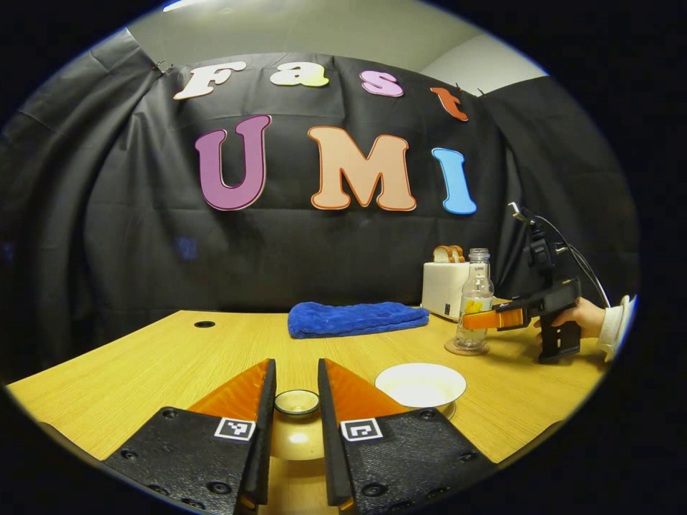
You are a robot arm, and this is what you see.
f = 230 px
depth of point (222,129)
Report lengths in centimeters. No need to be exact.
roughly 57 centimeters

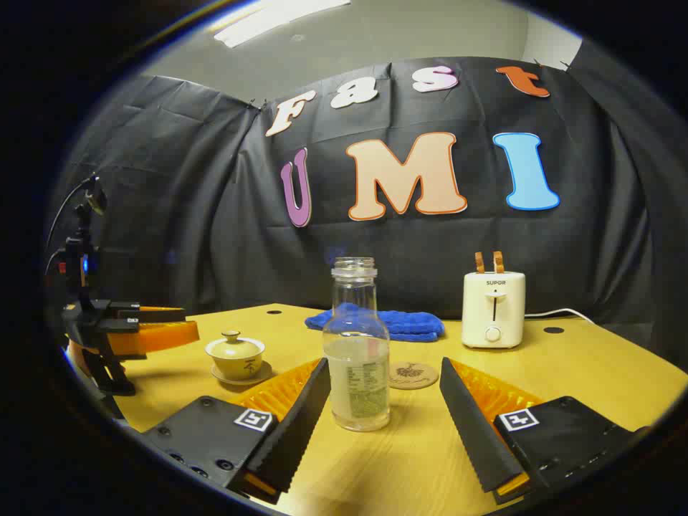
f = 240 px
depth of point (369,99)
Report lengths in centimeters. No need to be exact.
roughly 74 centimeters

